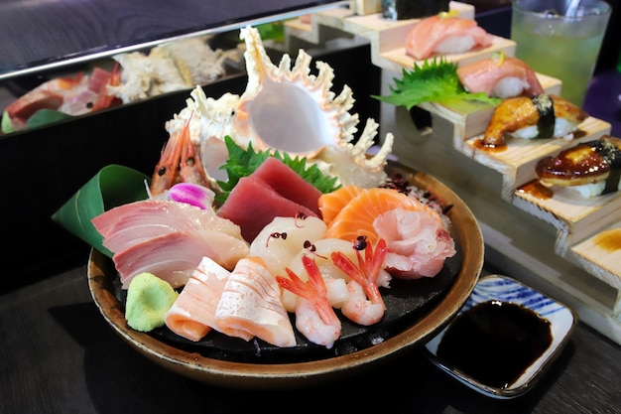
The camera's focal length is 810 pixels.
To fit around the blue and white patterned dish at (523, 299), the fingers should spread 3 inches.
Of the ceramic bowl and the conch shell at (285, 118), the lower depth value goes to the ceramic bowl.
